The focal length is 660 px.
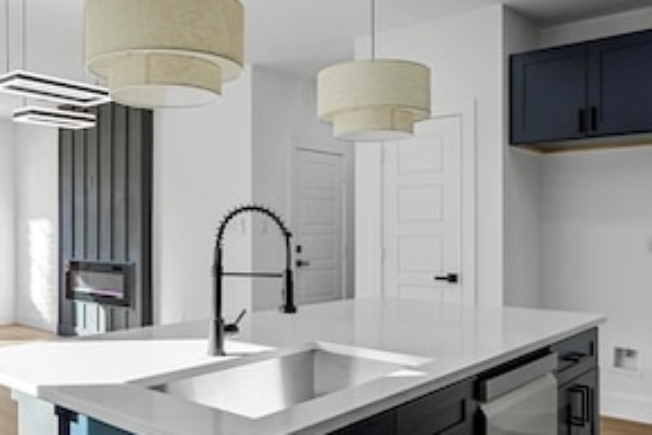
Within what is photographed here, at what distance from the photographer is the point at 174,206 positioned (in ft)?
20.6

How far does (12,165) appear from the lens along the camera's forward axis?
27.7 feet

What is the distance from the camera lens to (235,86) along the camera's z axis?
19.5 ft

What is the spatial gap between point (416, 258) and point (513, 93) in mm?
1321

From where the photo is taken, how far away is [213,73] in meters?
2.05

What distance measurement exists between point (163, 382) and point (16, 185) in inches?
307

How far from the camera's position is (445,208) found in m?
4.85

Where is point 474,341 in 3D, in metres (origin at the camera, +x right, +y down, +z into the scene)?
(0.49, 0.42, 2.30)

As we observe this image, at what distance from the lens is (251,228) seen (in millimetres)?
5745

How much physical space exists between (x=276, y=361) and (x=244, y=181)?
12.4 ft

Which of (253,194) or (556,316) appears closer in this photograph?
(556,316)

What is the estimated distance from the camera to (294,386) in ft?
7.15

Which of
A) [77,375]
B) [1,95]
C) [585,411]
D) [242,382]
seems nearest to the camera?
[77,375]

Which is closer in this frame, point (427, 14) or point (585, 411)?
point (585, 411)

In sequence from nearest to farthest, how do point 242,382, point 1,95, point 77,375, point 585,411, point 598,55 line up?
point 77,375 < point 242,382 < point 585,411 < point 598,55 < point 1,95

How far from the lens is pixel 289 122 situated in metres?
6.22

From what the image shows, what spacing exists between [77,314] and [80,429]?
6087 millimetres

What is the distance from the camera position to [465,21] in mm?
4817

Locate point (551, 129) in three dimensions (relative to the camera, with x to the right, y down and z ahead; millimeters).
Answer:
(1420, -566, 4478)

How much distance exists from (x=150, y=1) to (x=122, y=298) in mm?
5258

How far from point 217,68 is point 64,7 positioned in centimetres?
281

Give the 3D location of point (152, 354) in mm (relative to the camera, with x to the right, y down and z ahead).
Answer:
(-540, 422, 1969)

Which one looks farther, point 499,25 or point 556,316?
point 499,25
